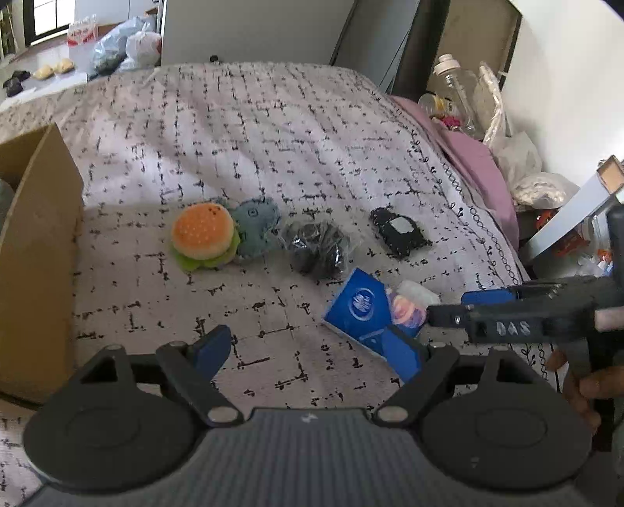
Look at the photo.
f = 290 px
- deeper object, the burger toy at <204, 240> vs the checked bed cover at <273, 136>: The checked bed cover
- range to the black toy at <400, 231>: 295 mm
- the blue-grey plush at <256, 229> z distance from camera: 237 mm
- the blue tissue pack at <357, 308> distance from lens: 215 mm
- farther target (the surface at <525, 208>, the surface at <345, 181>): The surface at <525, 208>
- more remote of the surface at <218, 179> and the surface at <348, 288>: The surface at <218, 179>
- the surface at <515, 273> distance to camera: 322 mm
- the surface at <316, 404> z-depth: 194 mm
